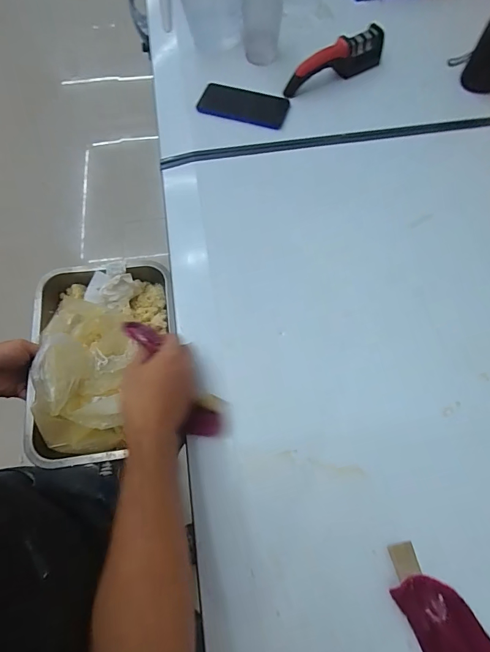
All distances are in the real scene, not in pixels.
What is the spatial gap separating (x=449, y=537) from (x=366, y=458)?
11.4 cm

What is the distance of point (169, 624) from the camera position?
0.910ft

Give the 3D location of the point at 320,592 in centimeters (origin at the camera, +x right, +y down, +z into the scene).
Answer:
(8.0, 28.4, 40.8)

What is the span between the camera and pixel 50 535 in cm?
32.0

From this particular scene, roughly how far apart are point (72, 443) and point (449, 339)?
53.0cm

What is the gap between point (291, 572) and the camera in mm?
423

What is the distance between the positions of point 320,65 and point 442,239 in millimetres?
403

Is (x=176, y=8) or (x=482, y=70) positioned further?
(x=176, y=8)

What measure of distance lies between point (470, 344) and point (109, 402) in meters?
0.491

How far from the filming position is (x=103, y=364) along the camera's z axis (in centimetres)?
55.4

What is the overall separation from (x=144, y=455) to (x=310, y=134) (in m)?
0.624

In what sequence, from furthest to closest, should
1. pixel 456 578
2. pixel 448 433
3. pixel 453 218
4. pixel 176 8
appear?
1. pixel 176 8
2. pixel 453 218
3. pixel 448 433
4. pixel 456 578

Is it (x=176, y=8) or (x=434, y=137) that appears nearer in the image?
(x=434, y=137)

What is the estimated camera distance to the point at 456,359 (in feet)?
1.689

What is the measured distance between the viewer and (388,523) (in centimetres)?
43.0

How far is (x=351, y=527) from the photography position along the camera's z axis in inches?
17.16

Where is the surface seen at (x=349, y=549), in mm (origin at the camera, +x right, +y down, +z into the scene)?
(116, 248, 425)

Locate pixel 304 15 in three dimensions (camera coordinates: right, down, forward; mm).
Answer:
(132, -695, 858)

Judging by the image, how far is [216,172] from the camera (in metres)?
0.674

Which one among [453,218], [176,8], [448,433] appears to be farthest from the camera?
[176,8]

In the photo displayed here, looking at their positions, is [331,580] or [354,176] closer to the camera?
[331,580]

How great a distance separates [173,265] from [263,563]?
18.17 inches

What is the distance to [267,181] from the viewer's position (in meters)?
0.672
